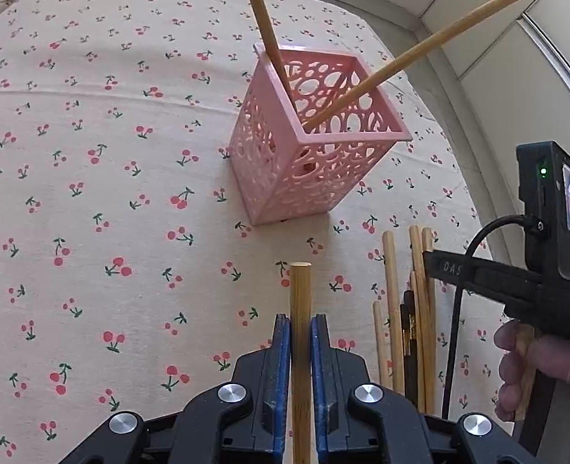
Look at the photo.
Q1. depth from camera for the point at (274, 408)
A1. 7.1 cm

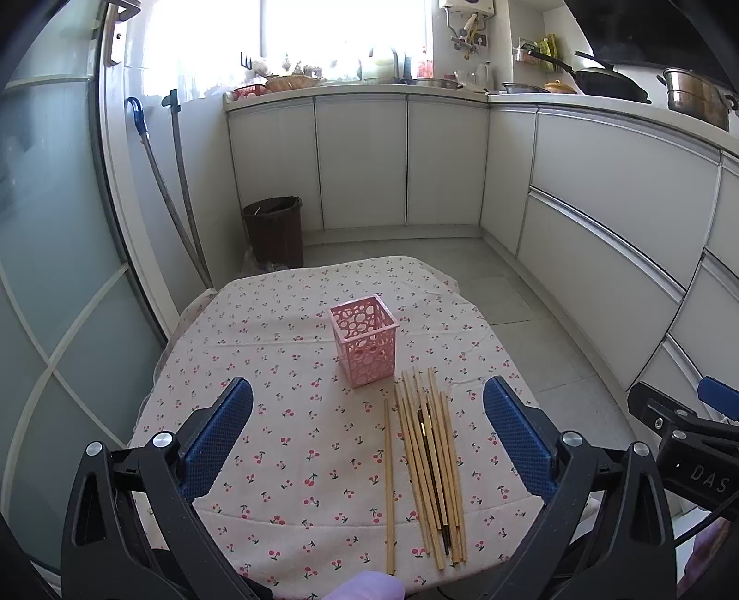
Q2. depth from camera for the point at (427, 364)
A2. 42.7 cm

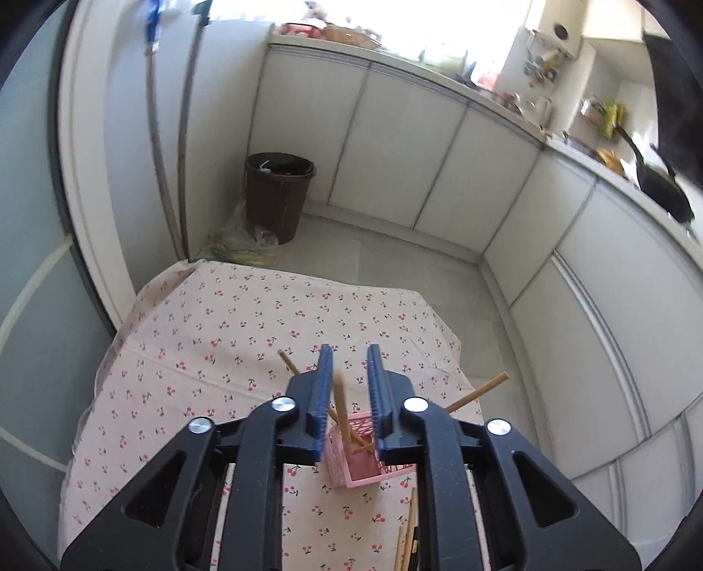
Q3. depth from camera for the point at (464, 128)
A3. 86.3 cm

